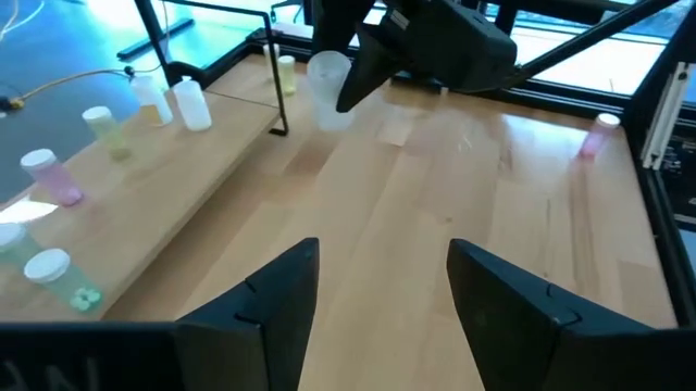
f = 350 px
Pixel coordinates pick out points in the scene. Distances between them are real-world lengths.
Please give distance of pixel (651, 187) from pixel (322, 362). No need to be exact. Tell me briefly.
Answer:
Straight-line distance, pixel (651, 187) to pixel (322, 362): 50 cm.
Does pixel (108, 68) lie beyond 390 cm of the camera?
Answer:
no
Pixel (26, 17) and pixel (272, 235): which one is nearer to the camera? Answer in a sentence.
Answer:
Between pixel (26, 17) and pixel (272, 235), the one closer to the camera is pixel (272, 235).
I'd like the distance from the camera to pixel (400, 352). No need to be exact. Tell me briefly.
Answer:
In camera coordinates, pixel (400, 352) has a depth of 33 cm.
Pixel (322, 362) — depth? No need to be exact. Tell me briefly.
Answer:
The scene depth at pixel (322, 362) is 32 cm.
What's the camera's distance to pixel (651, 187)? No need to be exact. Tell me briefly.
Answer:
Looking through the camera, pixel (651, 187) is about 48 cm away.
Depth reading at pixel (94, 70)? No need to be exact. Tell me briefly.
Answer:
Pixel (94, 70) has a depth from the camera of 240 cm.
